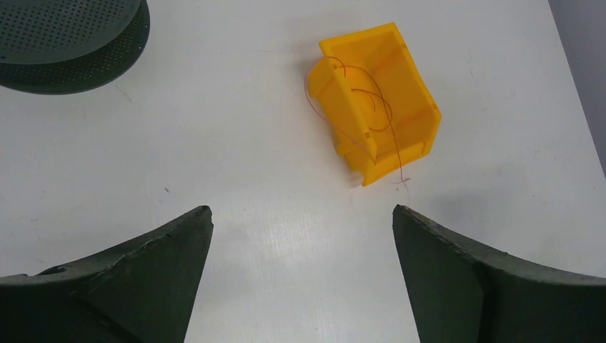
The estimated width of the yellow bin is 12.9 cm.
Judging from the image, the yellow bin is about 18.7 cm long.
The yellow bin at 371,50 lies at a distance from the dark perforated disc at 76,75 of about 36.3 cm.
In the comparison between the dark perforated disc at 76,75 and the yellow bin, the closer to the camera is the dark perforated disc.
